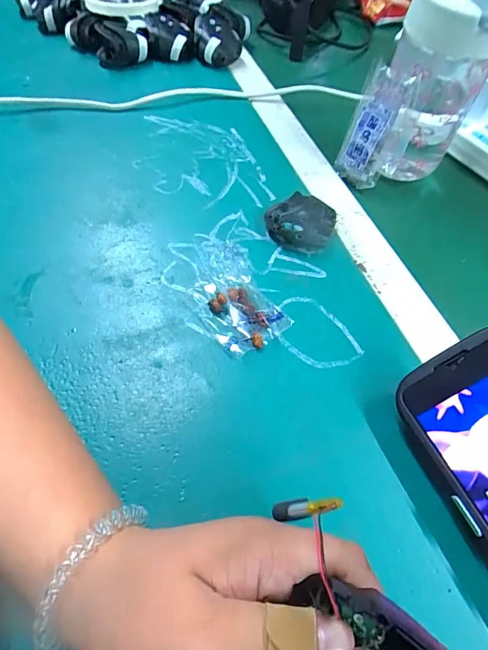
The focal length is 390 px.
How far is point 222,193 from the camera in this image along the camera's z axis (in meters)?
0.373

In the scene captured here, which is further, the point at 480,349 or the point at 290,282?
the point at 290,282

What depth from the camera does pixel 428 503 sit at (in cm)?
23.8

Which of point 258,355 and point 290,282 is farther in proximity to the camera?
point 290,282

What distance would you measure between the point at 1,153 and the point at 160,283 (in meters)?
0.236

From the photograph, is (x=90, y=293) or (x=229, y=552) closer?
(x=229, y=552)

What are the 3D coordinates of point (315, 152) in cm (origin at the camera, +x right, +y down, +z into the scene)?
(7.6, -18.2, 41.5)

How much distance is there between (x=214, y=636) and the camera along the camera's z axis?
0.132m

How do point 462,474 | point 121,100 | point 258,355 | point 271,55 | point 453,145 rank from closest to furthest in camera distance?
point 462,474 → point 258,355 → point 453,145 → point 121,100 → point 271,55

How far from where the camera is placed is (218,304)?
298mm

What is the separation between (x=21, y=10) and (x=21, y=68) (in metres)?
0.132

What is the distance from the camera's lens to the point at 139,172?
0.388 metres

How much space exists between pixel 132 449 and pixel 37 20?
60.2 cm

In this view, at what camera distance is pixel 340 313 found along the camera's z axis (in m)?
0.307

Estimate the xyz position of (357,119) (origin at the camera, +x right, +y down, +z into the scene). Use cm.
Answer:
(10.9, -19.7, 37.7)

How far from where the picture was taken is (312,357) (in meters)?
0.284

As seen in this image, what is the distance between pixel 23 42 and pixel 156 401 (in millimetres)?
569

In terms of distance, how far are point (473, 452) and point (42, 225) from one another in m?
0.373

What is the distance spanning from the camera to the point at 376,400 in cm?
26.9

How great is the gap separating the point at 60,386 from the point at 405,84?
1.224ft

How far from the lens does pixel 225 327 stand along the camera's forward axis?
293 mm

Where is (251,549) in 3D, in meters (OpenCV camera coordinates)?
(0.003, 0.086, 0.151)

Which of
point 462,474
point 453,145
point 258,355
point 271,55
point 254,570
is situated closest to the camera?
point 254,570
